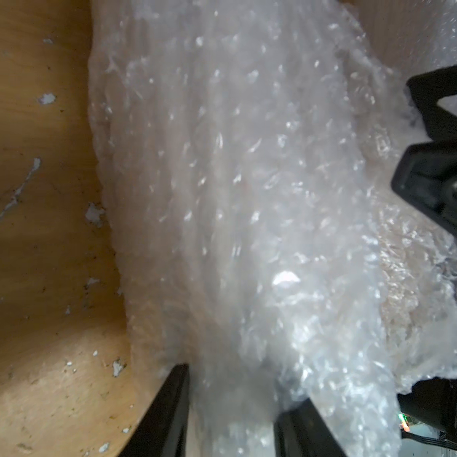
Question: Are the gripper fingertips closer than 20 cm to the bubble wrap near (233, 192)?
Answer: Yes

